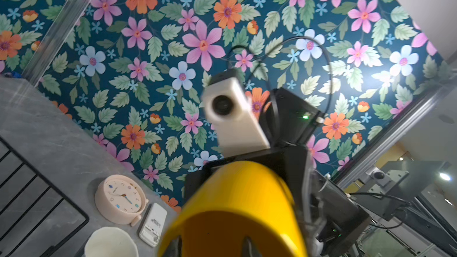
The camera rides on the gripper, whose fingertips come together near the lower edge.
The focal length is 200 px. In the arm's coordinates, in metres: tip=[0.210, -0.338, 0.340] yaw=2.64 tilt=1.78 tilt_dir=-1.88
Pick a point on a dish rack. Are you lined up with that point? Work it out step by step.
Dish rack: at (4, 247)
Spot straight below the gripper: (210, 250)
Offset right in the picture ≈ -0.147 m
Offset up in the picture ≈ 0.186 m
Picture right, in the arm's axes = (cos(yaw), sin(yaw)) = (cos(2.64), sin(2.64)) = (-0.877, 0.481)
Picture up, in the arm's axes = (-sin(yaw), cos(yaw)) = (-0.481, -0.877)
Move = offset right × picture right + offset up × picture up = -0.147 × (-0.877, 0.481) + 0.186 × (-0.481, -0.877) = (0.039, -0.234) m
New position = tip + move = (0.210, -0.338) + (0.039, -0.234) = (0.249, -0.572) m
Distance to move = √(0.039² + (-0.234)²) = 0.237 m
Lined up (within 0.02 m)? 0.237 ≥ 0.02, so no
